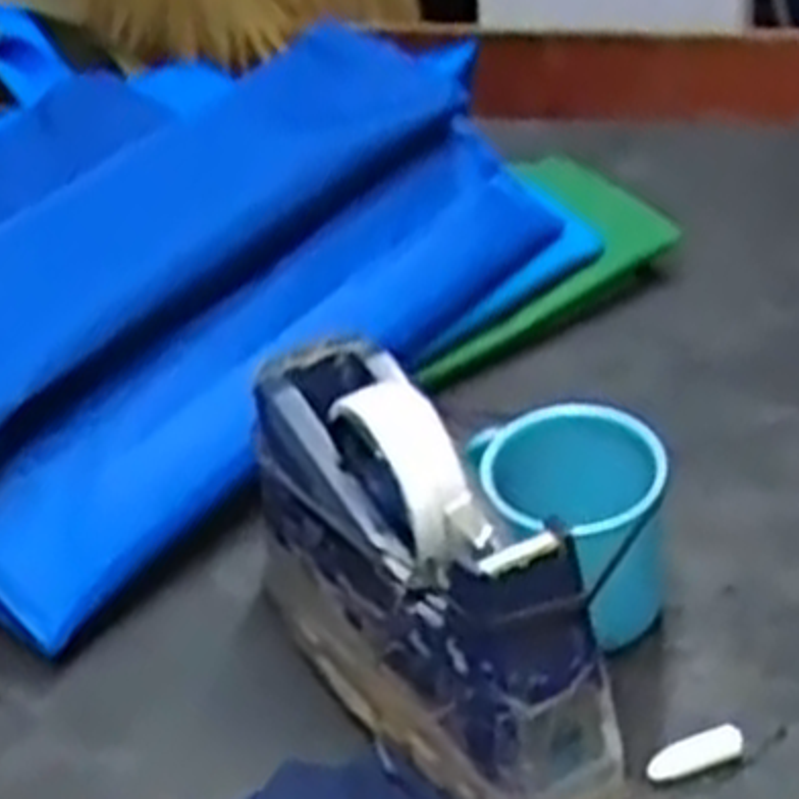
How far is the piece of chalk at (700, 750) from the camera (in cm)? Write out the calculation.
Edges: (645, 772), (743, 737)
Real span ≈ 4.0 cm
Apparent span = sqrt((743 - 645)^2 + (772 - 737)^2) = 104 px
Focal length ≈ 1600 px
Distance from the camera = focal length * real span / apparent span = 1600 * 4.0 / 104 = 61.5 cm
